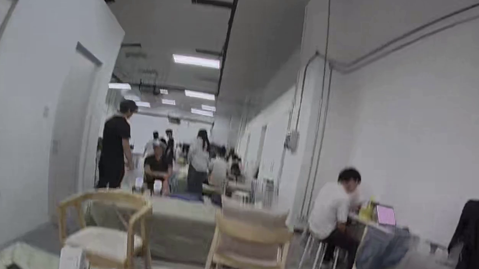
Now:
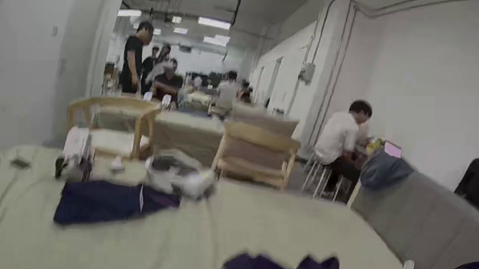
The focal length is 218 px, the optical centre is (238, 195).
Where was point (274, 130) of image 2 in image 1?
[267, 224]
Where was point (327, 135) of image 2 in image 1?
[319, 209]
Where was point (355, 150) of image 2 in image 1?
[348, 218]
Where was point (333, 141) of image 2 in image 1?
[326, 215]
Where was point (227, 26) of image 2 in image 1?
[212, 97]
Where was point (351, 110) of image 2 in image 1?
[340, 179]
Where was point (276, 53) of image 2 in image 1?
[260, 119]
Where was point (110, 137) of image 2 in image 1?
[104, 238]
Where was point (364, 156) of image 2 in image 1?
[357, 223]
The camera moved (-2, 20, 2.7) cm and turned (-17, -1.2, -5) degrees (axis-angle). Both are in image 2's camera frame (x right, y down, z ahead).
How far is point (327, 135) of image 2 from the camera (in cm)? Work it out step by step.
Same point in image 1: (319, 209)
Lens distortion: too large to triangulate
Depth by eye ~ 202.0 cm
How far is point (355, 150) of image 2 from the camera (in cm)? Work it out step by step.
Same point in image 1: (348, 218)
Lens distortion: too large to triangulate
Depth by eye ~ 223.1 cm
